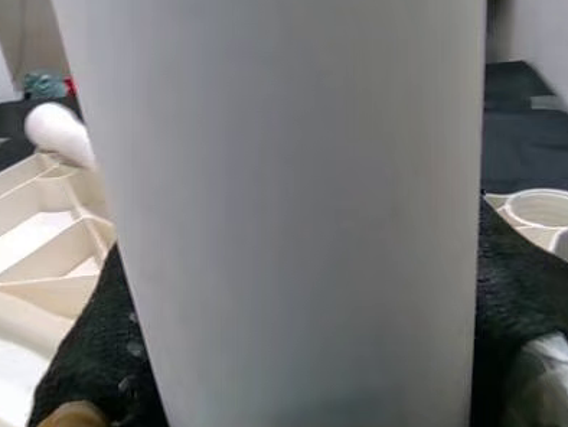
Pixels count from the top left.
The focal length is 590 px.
* **the white table leg at pixel (273, 143) distance to camera (mm):** 56
* **the surface at (32, 269) farther than the surface at (446, 176) by (mm):** 300
* **the surface at (297, 100) camera depth (mm):** 54
* **viewer distance to the surface at (466, 58) (mm):** 59
